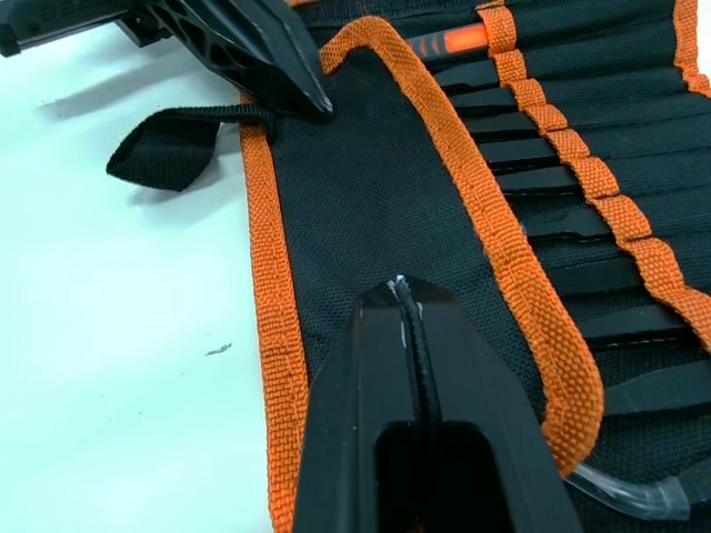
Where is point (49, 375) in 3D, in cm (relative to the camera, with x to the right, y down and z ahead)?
(-7.0, 2.6, 9.9)

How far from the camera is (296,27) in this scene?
141 millimetres

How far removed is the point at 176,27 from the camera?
141mm

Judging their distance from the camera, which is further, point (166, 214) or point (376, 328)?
point (166, 214)

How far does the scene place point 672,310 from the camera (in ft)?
0.315

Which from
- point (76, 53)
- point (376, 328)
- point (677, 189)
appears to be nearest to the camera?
point (376, 328)

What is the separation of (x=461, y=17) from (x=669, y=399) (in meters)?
0.131

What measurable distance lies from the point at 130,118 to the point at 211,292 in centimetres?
8.5

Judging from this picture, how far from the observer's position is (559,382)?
0.084 metres

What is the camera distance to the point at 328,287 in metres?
0.107

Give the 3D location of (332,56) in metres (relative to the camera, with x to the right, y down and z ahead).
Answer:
(-0.008, -0.070, 0.148)

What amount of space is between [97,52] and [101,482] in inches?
6.70

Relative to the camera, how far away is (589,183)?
0.118 m

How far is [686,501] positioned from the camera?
0.249 feet

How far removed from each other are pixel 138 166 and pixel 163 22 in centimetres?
5.6

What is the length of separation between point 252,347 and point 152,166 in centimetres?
6.3

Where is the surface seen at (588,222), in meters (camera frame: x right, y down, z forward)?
(0.060, -0.010, 0.111)

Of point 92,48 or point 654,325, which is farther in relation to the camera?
point 92,48

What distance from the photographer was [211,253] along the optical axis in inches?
4.61

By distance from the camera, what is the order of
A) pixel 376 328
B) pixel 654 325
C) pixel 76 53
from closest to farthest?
pixel 376 328, pixel 654 325, pixel 76 53

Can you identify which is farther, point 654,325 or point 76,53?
point 76,53

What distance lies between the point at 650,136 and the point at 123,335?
0.159m

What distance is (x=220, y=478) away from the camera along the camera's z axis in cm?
8.6
